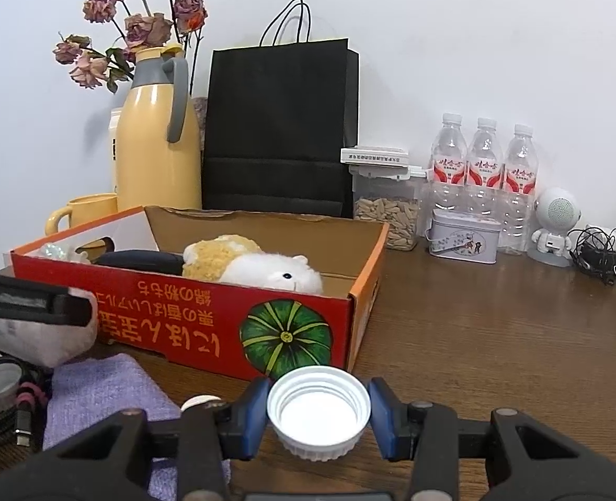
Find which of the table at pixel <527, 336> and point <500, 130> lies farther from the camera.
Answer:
point <500, 130>
